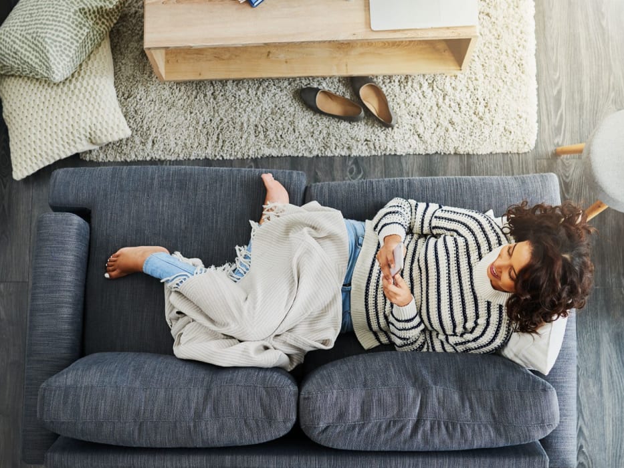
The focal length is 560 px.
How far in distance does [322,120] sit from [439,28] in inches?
22.5

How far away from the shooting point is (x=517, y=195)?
65.8 inches

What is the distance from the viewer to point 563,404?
1526 millimetres

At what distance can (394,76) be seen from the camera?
220 centimetres

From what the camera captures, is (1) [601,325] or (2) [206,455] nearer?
(2) [206,455]

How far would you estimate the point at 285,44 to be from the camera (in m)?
1.84

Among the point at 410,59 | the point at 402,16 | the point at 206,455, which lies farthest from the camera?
the point at 410,59

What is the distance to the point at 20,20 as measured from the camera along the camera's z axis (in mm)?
1995

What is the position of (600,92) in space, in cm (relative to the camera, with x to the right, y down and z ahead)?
(114, -56, 224)

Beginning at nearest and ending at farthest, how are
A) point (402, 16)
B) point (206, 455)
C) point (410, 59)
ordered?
point (206, 455) → point (402, 16) → point (410, 59)

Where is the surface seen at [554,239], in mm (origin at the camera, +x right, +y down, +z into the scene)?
(607, 14, 1419)

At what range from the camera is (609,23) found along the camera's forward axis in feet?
7.46

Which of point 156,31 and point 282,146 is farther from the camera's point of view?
point 282,146

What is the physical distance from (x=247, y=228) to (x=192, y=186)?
0.21 metres

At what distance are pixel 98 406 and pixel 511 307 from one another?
3.47 ft

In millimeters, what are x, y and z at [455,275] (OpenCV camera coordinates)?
(393, 113, 1550)

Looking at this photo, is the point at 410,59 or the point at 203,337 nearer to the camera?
the point at 203,337

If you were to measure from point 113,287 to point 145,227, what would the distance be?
0.67 feet

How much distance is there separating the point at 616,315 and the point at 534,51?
3.48 ft

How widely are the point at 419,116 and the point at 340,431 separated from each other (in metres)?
1.30

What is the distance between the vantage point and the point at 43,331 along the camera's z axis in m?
1.55

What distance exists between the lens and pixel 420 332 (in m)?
1.58

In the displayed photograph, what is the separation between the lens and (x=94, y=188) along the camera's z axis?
169 centimetres
